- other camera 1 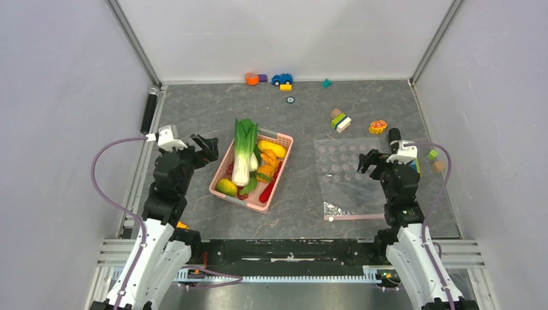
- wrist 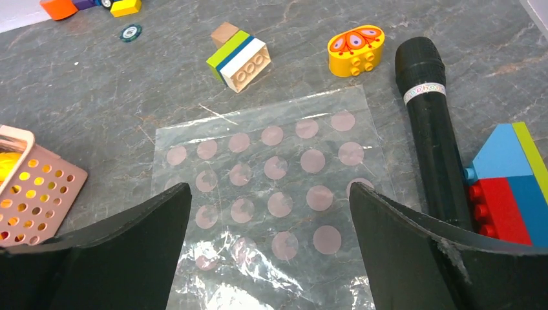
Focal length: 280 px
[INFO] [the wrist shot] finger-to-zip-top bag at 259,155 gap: 17 cm
